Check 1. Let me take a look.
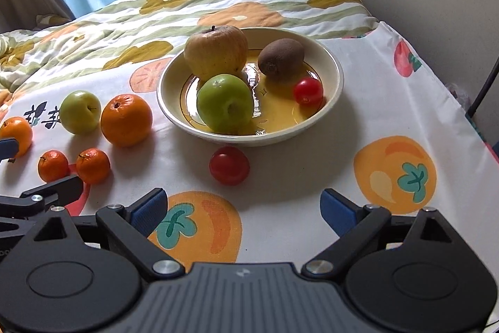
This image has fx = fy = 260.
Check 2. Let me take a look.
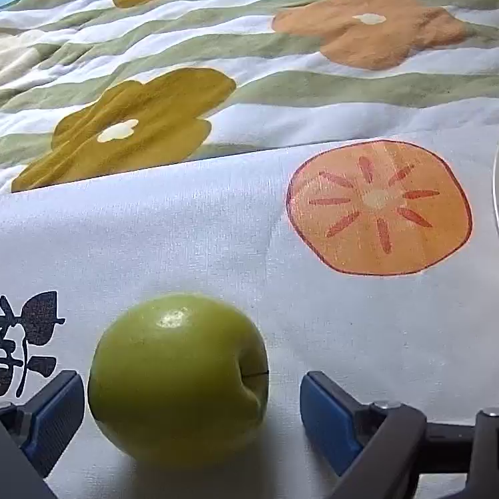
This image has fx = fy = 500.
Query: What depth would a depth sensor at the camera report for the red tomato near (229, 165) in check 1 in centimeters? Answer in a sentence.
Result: As far as I can tell, the red tomato near (229, 165) in check 1 is 20.8 centimetres from the camera.
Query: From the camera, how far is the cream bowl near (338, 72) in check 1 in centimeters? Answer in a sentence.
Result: The range from the camera to the cream bowl near (338, 72) in check 1 is 25.2 centimetres.
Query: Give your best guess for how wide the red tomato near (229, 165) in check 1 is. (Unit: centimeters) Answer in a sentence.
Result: The physical width of the red tomato near (229, 165) in check 1 comes out to 3.3 centimetres.
